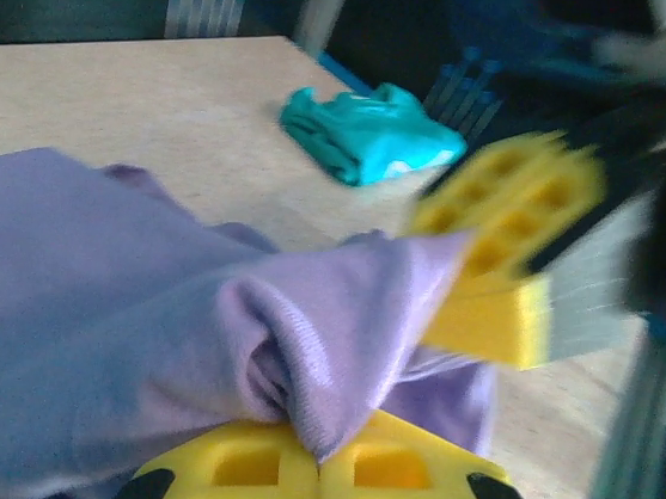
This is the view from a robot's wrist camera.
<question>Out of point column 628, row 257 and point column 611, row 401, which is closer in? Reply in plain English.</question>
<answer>Between point column 611, row 401 and point column 628, row 257, the nearer to the camera turns out to be point column 628, row 257.</answer>
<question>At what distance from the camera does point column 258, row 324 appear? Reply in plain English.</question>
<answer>The distance between the lens and point column 258, row 324 is 3.0 in.</answer>
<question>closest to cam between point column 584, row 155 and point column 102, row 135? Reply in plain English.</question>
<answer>Of point column 584, row 155 and point column 102, row 135, the camera is closer to point column 584, row 155.</answer>
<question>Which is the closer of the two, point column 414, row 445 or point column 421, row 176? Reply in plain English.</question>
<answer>From the camera's viewpoint, the closer of point column 414, row 445 and point column 421, row 176 is point column 414, row 445.</answer>
